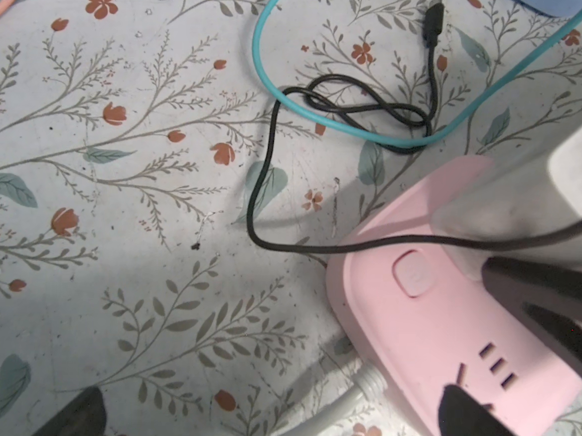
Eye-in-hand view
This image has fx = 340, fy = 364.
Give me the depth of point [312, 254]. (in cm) 16.4 centimetres
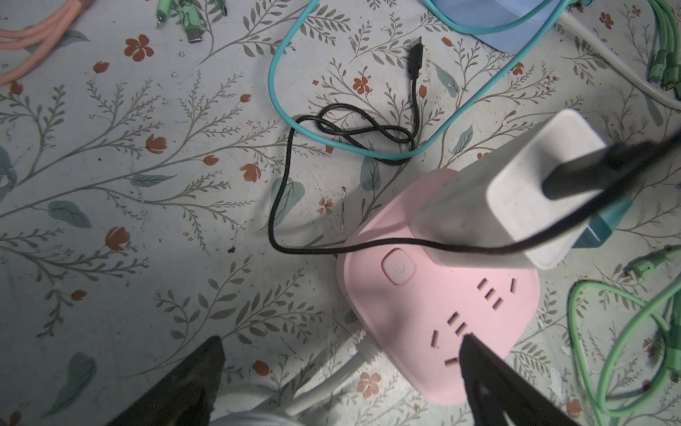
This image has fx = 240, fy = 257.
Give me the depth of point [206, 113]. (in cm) 14.9 centimetres
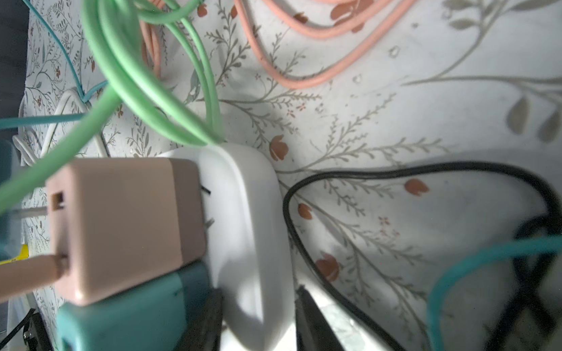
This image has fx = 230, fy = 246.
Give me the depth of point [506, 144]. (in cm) 7.5 centimetres
